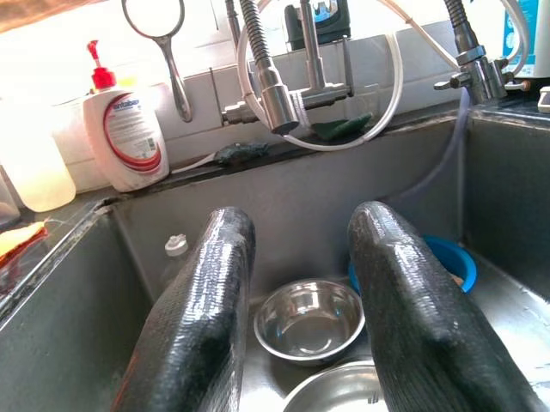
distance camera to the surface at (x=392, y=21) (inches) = 19.5
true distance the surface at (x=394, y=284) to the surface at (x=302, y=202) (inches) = 17.1
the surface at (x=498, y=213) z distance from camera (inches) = 18.1
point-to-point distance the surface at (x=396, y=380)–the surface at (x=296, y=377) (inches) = 15.1
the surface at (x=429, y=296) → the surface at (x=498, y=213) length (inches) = 19.0
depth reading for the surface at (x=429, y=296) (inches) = 2.4
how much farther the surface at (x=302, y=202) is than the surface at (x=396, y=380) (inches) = 17.1
